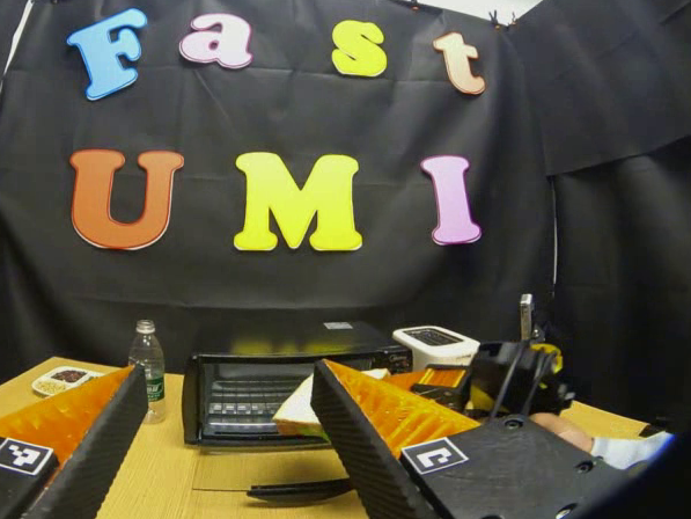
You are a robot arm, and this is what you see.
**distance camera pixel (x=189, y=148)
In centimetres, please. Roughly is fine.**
Close to 84 cm.

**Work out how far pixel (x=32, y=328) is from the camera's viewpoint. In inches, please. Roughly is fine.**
That's 27 in.

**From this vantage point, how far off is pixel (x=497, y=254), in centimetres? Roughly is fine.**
It's roughly 106 cm from the lens.

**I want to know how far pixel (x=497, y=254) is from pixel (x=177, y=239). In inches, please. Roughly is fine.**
The distance is about 35 in.

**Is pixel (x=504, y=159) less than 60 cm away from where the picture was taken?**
no

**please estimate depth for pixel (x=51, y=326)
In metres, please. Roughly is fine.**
It's 0.72 m away.

